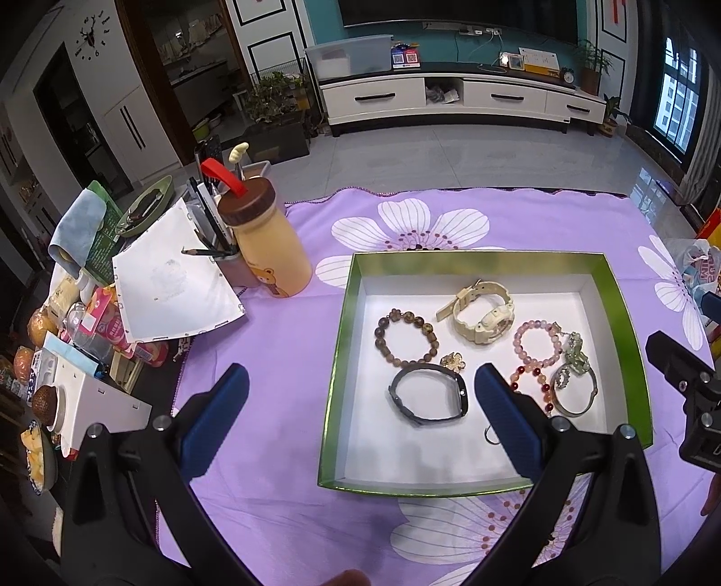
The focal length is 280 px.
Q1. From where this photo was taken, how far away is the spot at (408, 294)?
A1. In camera coordinates, the spot at (408, 294) has a depth of 0.306 meters.

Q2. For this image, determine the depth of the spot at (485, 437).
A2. The spot at (485, 437) has a depth from the camera of 0.205 meters.

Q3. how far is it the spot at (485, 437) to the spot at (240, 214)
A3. The 3D distance between the spot at (485, 437) and the spot at (240, 214) comes to 0.306 meters.

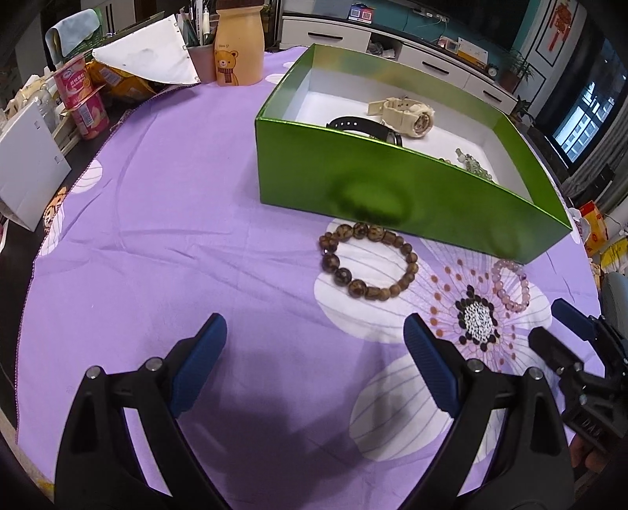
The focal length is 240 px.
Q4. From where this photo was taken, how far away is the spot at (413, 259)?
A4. In camera coordinates, the spot at (413, 259) has a depth of 0.163 meters.

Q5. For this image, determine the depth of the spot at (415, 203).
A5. The spot at (415, 203) has a depth from the camera of 0.147 meters.

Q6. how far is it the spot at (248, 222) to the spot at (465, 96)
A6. The 3D distance between the spot at (248, 222) and the spot at (465, 96) comes to 0.309 meters.

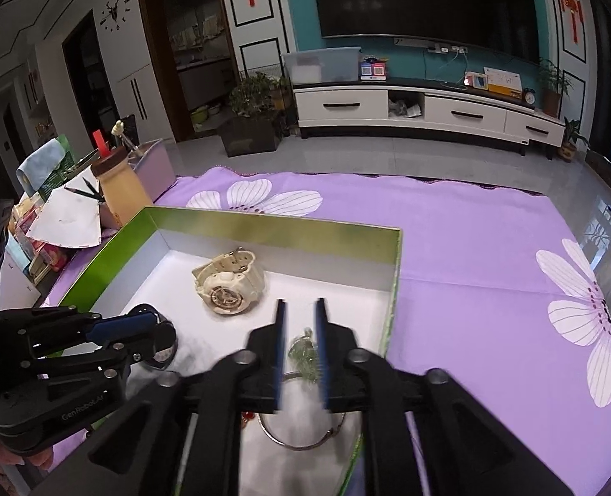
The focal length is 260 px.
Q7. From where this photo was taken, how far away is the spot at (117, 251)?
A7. In camera coordinates, the spot at (117, 251) has a depth of 0.228 meters.

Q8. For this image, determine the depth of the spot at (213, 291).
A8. The spot at (213, 291) has a depth from the camera of 0.202 meters.

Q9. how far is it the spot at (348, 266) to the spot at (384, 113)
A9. The 3D distance between the spot at (348, 266) and the spot at (384, 113) comes to 1.563 meters.

